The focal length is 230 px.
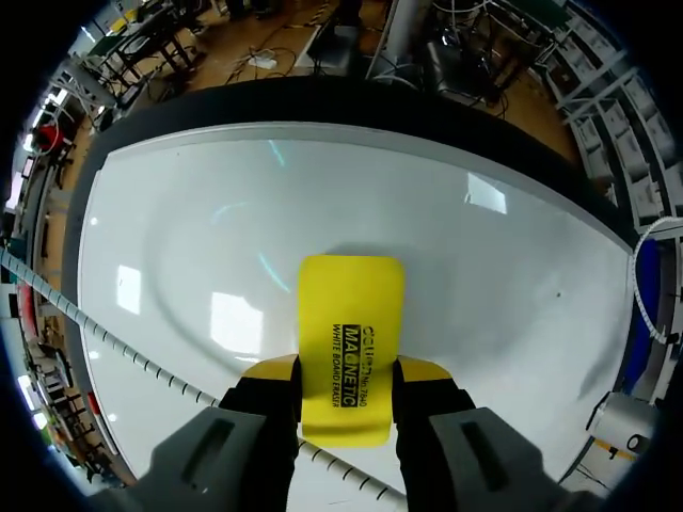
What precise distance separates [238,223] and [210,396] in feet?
0.413

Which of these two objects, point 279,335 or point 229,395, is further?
point 279,335

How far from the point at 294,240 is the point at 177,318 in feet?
0.340

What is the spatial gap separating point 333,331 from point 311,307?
1.4cm

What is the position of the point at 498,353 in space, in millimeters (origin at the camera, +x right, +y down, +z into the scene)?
(111, 67, 127)

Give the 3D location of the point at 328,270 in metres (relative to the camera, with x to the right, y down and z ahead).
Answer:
(-0.008, 0.004, 0.097)

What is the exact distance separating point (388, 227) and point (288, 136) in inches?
3.63

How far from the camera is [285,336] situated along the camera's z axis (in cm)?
12.5

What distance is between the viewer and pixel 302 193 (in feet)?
0.428

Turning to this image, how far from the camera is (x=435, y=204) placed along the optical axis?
132 millimetres

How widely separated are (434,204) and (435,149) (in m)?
0.042

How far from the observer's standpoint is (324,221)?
13.0cm

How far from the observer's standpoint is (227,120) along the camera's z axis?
0.135m

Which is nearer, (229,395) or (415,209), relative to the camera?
(229,395)

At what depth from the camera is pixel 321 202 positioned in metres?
0.130

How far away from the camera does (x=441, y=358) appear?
0.126m

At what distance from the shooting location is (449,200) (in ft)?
0.435

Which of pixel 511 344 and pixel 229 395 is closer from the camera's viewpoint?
pixel 229 395

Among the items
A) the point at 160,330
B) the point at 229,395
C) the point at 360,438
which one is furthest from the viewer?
the point at 160,330

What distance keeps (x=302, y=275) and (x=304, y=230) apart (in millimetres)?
42

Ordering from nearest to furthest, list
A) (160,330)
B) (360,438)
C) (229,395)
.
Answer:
(229,395) → (360,438) → (160,330)

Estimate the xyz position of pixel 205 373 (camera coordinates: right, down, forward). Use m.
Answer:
(-0.100, 0.079, 0.120)

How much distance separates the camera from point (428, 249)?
13.0cm
